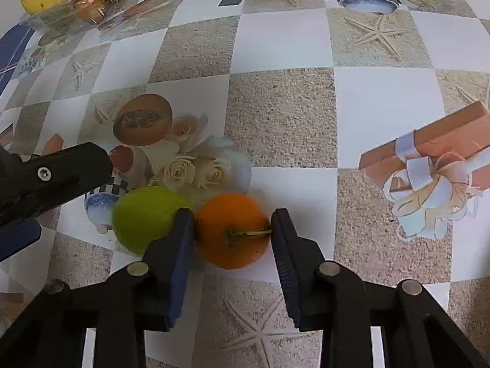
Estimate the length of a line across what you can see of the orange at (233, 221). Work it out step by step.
Physical size ≈ 3.4 cm
Edge pixels: (233, 192), (233, 269)
Size in pixels = 269 - 192 = 77 px
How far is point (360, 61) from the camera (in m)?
0.151
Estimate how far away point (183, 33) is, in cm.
21.4
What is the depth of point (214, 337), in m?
0.121
